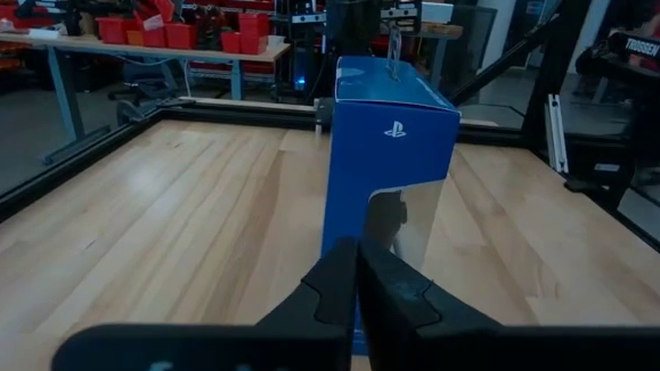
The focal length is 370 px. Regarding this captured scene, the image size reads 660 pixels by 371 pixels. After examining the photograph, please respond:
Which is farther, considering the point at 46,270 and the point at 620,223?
the point at 620,223

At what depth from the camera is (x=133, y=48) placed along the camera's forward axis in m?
2.12

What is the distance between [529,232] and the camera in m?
0.45

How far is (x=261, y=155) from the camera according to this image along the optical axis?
615 millimetres

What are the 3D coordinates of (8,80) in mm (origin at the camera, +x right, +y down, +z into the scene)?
(-3540, -1160, 4027)

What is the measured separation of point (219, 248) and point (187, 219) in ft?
0.23

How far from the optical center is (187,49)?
7.086 ft

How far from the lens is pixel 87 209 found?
0.42m

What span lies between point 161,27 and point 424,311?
246.5 cm

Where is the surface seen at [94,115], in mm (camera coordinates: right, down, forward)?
(-2201, -653, 3416)

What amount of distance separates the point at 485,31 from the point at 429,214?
9.460 feet

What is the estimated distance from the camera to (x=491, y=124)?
81.1 cm

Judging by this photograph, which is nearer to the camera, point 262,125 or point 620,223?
point 620,223

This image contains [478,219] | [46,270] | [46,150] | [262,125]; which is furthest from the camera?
[46,150]

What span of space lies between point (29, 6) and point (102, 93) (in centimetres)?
192.2

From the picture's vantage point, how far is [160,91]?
339.1 centimetres

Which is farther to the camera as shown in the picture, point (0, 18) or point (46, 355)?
point (0, 18)

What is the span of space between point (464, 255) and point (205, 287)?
26.7 cm

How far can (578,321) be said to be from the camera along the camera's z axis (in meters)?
0.32

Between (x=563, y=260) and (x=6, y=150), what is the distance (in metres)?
3.52

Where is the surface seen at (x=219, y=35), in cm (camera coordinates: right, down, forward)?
(-66.3, -89.8, 221.9)

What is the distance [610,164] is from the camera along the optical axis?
764 millimetres

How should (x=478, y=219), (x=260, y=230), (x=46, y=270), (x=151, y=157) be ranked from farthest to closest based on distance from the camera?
1. (x=151, y=157)
2. (x=478, y=219)
3. (x=260, y=230)
4. (x=46, y=270)
